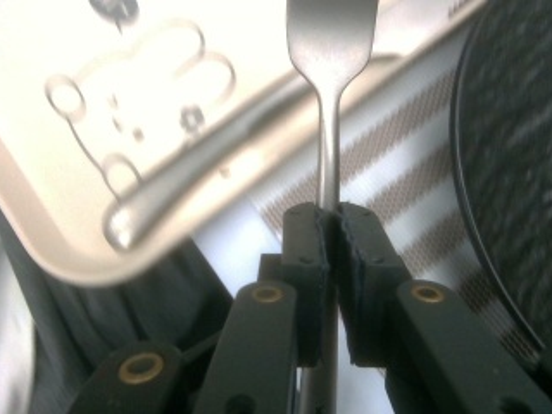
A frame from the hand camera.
**Question:** What's the depth of the metal fork at column 328, row 52 in this frame?
1) 4 centimetres 2) 33 centimetres 3) 9 centimetres 4) 17 centimetres
**Answer:** 3

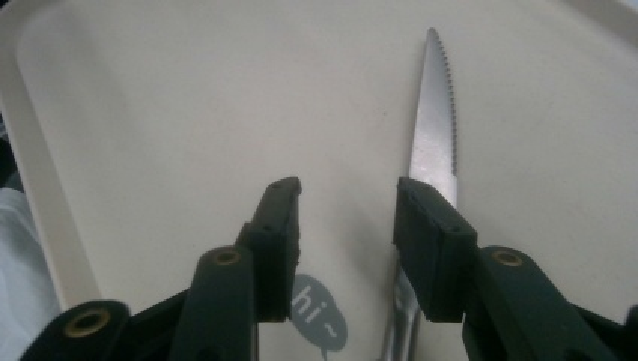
**Question:** What's the depth of pixel column 285, row 346 in this frame?
1) 19 centimetres 2) 13 centimetres 3) 9 centimetres 4) 27 centimetres
**Answer:** 2

